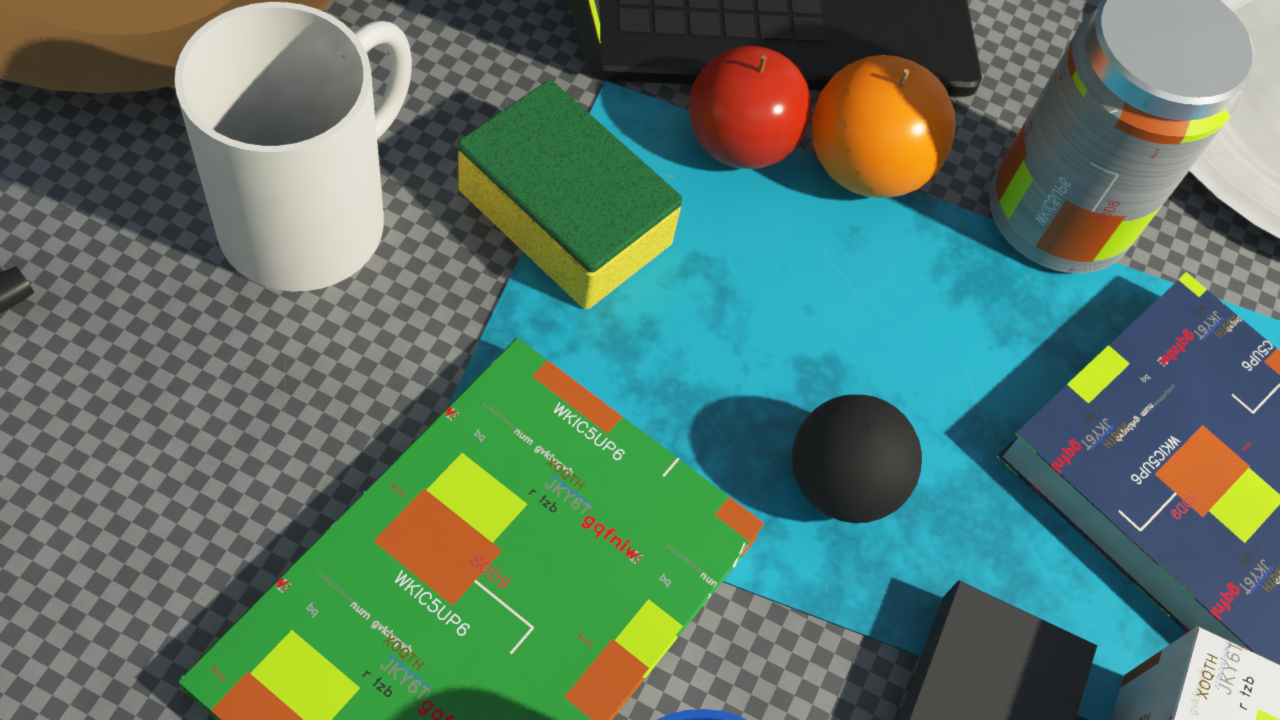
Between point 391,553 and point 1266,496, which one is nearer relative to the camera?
point 391,553

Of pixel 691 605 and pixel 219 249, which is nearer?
pixel 691 605

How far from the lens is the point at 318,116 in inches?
26.07

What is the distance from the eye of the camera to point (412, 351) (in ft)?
2.131

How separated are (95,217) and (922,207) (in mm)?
409

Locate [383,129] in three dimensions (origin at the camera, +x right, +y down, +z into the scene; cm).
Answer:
(-12.4, -11.1, 67.4)

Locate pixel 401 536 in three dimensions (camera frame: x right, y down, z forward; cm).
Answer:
(-10.0, 7.4, 58.7)

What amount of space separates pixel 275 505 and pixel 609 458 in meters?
0.147

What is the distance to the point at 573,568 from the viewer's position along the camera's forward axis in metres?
0.589

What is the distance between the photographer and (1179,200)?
743 mm

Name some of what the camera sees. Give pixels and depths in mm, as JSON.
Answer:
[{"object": "book", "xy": [489, 571], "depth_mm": 584}, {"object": "sponge", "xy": [568, 193], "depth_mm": 651}]

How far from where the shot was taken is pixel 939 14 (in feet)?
2.530

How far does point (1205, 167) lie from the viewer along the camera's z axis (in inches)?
28.92

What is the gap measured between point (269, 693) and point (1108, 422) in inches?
15.21

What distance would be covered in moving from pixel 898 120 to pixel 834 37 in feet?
0.357

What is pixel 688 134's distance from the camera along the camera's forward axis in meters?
0.725

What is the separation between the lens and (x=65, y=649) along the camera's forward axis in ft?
1.862
